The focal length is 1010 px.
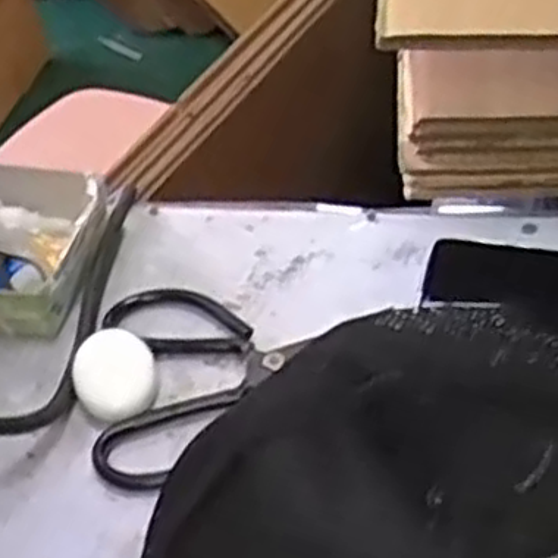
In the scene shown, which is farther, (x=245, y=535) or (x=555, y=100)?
(x=555, y=100)

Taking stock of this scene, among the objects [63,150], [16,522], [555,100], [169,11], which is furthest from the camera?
[169,11]

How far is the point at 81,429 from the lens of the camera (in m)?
0.590

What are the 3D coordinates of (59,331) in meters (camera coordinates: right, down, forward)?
(-0.137, 0.033, 0.641)

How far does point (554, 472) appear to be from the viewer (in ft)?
1.541

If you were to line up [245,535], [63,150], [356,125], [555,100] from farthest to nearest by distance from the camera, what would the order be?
1. [63,150]
2. [356,125]
3. [555,100]
4. [245,535]

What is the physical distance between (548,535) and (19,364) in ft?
1.104

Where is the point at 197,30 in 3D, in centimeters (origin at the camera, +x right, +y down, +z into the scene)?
(-17.7, -54.4, 222.3)

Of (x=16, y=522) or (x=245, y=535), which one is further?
(x=16, y=522)

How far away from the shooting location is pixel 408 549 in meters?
0.476

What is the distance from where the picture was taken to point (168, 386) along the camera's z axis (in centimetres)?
60.1

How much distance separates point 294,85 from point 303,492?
0.641 meters

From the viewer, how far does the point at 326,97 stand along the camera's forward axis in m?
1.056

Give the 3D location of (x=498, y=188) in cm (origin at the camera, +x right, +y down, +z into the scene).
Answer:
(14.5, -6.0, 66.0)

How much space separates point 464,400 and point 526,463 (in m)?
0.042

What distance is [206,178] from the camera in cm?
107.7

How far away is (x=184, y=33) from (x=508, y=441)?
6.260ft

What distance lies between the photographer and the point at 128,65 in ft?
7.609

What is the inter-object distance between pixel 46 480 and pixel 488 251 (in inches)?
11.70

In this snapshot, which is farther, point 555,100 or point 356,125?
point 356,125

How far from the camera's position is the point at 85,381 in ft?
1.937

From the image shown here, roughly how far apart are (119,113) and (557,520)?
1.034m

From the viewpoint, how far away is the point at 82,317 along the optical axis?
0.645 m
